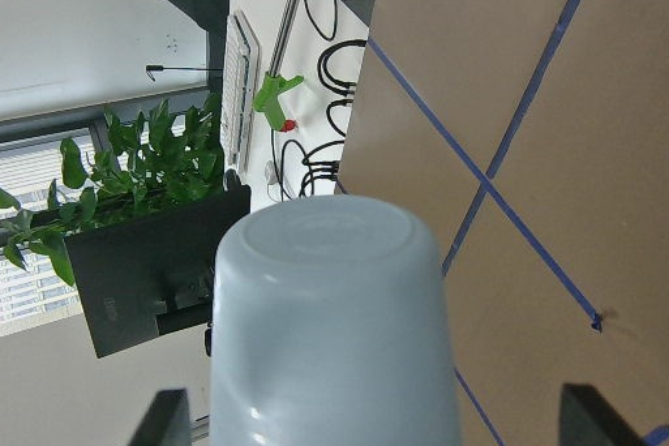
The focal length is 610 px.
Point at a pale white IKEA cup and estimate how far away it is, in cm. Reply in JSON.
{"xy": [333, 399], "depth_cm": 14.4}
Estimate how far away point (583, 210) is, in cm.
46.5
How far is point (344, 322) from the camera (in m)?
0.143
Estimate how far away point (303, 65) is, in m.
1.076
